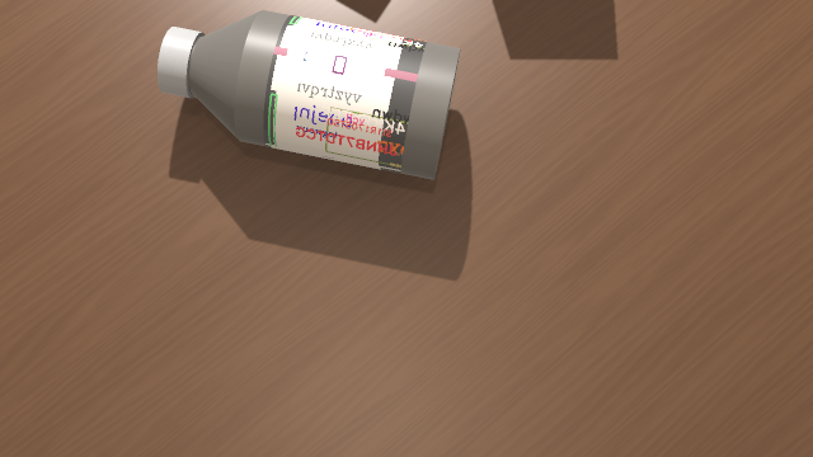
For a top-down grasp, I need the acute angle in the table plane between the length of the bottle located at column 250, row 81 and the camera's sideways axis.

11 degrees

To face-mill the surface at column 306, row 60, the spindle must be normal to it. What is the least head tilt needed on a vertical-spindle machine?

1 degree

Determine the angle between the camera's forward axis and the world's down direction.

13 degrees

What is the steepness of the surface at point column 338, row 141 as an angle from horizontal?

63 degrees

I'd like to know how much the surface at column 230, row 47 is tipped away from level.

34 degrees

